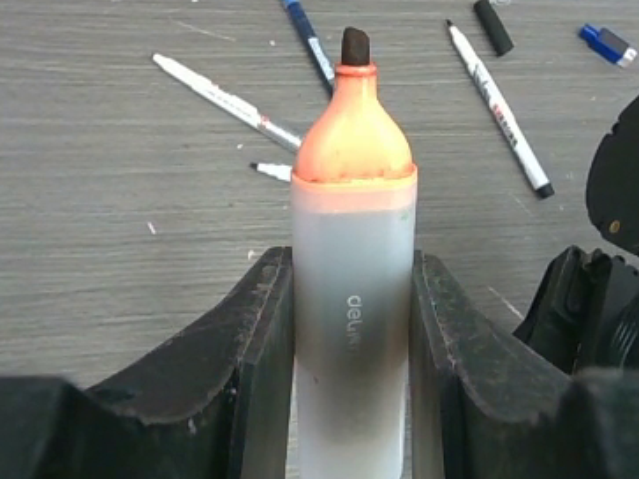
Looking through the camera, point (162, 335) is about 38cm away.
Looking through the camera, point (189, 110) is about 41cm away.
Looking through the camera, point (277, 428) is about 11cm away.
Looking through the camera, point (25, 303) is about 37cm away.
